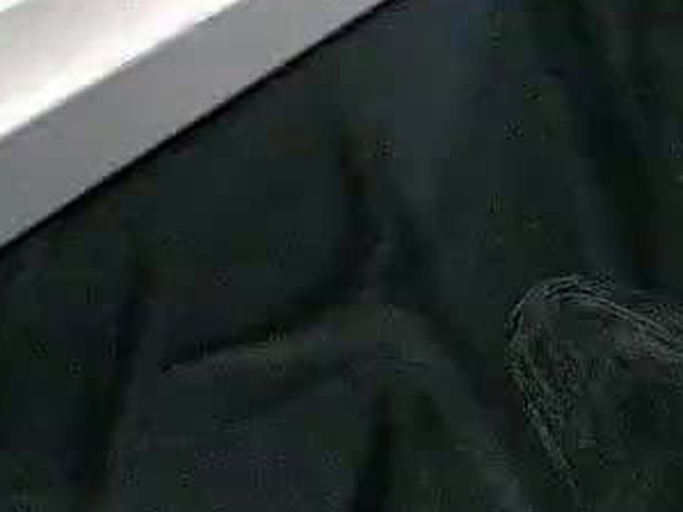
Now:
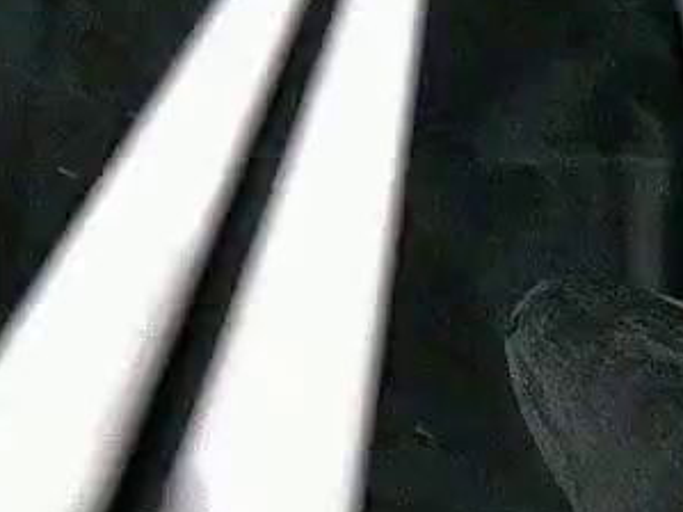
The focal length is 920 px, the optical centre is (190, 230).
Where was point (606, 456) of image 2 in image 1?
on the gripper
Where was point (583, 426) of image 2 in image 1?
on the gripper
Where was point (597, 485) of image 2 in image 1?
on the gripper
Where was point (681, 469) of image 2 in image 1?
on the gripper
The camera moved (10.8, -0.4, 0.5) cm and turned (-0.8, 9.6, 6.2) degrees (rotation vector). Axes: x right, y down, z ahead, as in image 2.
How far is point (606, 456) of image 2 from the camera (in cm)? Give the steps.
In image 1: it moves with the camera, so can't triangulate
Depth ~ 8.2 cm
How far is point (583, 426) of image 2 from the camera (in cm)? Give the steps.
In image 1: it moves with the camera, so can't triangulate
Depth ~ 8.6 cm
